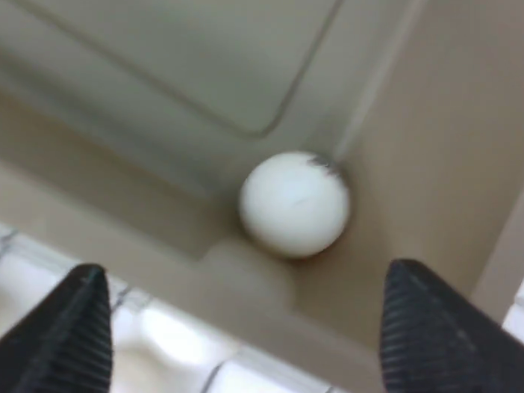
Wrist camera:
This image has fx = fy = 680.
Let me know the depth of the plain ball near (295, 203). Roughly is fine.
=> It's about 10 inches away.
